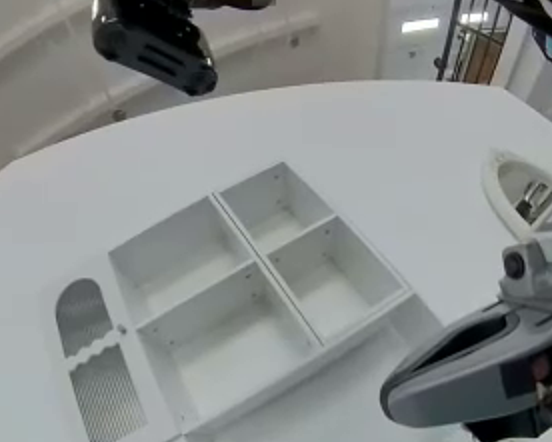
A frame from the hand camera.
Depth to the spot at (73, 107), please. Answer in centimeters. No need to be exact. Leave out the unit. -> 399
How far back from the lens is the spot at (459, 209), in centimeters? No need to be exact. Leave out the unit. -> 126
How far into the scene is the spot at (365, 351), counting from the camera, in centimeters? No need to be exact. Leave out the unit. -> 90
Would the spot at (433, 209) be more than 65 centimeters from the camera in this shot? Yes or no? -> Yes
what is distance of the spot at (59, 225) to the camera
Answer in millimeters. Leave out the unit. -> 1378
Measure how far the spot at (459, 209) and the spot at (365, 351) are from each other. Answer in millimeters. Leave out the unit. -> 783
